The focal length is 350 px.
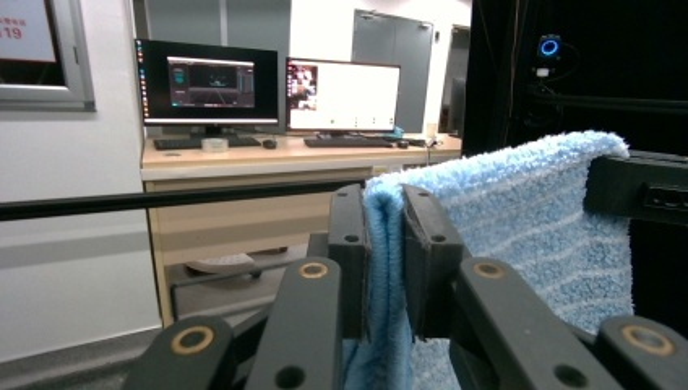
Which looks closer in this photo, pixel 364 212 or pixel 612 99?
pixel 364 212

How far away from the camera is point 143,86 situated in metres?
1.483

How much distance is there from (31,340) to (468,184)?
162.5 cm

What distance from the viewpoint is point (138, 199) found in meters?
0.950

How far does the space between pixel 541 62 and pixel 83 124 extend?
1642mm

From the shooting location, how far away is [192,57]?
153.8 cm

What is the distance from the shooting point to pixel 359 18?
412.2cm

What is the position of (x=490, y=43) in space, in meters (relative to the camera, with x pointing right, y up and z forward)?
(0.567, 0.591, 1.360)

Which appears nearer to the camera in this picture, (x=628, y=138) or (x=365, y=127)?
(x=628, y=138)

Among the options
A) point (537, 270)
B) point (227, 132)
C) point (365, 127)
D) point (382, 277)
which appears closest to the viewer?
point (382, 277)

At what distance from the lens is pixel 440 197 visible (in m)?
0.109

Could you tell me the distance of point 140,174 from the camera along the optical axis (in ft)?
3.928

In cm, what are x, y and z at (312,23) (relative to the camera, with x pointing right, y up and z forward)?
(-33.7, 178.9, 365.9)

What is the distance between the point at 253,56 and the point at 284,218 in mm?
782

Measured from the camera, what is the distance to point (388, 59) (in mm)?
4446

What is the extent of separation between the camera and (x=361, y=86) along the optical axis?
1827 mm

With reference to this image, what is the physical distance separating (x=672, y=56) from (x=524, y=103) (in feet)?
1.500
